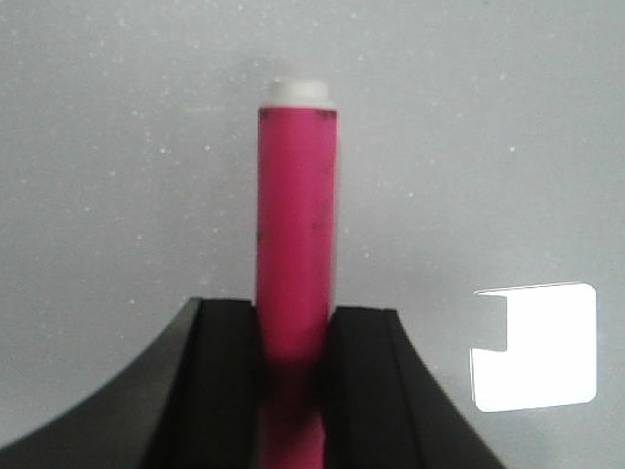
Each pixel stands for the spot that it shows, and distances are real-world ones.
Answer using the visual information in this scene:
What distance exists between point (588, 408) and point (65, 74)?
163 millimetres

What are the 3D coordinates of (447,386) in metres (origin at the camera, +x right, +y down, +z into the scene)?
(0.036, 0.041, 0.158)

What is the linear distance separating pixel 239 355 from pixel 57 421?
0.032m

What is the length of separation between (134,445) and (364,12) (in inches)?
4.42

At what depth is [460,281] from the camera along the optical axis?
154 millimetres

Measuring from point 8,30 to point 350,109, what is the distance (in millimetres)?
85

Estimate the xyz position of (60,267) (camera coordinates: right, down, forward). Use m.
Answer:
(-0.065, 0.009, 0.146)

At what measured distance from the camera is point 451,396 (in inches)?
6.25

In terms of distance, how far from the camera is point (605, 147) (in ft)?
0.492

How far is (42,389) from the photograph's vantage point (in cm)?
15.2

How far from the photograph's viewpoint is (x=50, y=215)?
144mm

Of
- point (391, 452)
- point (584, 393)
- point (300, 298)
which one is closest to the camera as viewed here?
point (391, 452)

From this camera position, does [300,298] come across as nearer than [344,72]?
Yes

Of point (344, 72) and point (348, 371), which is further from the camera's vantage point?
point (344, 72)

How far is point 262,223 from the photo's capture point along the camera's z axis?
107mm

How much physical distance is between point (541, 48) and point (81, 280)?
13.1cm

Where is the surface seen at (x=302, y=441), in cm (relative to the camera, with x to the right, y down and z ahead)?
(-0.2, 4.1, 11.5)

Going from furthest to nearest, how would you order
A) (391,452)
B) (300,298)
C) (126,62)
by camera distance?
(126,62) > (300,298) > (391,452)

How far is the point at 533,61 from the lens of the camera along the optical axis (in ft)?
0.475

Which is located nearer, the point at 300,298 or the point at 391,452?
the point at 391,452

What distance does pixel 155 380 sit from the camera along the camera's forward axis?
0.280 ft

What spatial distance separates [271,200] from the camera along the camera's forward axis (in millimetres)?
104

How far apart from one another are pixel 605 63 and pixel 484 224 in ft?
0.163
